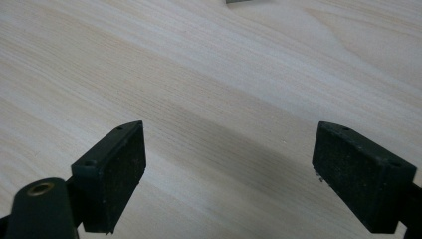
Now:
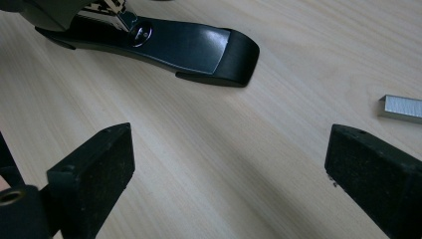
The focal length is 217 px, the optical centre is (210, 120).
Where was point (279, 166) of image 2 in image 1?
[152, 81]
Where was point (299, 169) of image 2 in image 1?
[171, 76]
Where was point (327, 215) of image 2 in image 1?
[204, 107]
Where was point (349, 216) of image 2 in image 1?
[222, 100]
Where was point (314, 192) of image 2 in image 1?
[188, 92]
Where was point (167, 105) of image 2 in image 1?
[32, 62]
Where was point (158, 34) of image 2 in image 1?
out of view
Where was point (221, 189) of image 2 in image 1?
[106, 122]
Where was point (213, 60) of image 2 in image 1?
out of view
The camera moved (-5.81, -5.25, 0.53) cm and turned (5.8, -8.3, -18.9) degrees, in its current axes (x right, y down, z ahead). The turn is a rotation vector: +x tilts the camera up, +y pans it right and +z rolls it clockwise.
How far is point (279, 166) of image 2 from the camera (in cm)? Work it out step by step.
Match in image 1: (152, 81)
Lens distortion: small
With the camera's turn undone = (152, 81) rotated by (-5.8, 8.3, 18.9) degrees = (196, 93)
Shift in x = 196 - 279 = -83 px
Pixels from centre = 196 - 210 = -14 px
Depth = (focal length * move right - pixels from centre * move ahead) / shift = (217 * (-5.81) - (-14) * 0.53) / (-83) = (-1260.77 - (-7.42)) / (-83) = -1253.35 / (-83) = 15.1 cm
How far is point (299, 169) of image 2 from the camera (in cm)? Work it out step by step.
Match in image 1: (171, 76)
Lens distortion: small
With the camera's turn undone = (171, 76) rotated by (-5.8, 8.3, 18.9) degrees = (215, 94)
Shift in x = 215 - 299 = -84 px
Pixels from centre = 215 - 210 = 5 px
Depth = (focal length * move right - pixels from centre * move ahead) / shift = (217 * (-5.81) - 5 * 0.53) / (-84) = (-1260.77 - 2.65) / (-84) = -1263.42 / (-84) = 15.0 cm
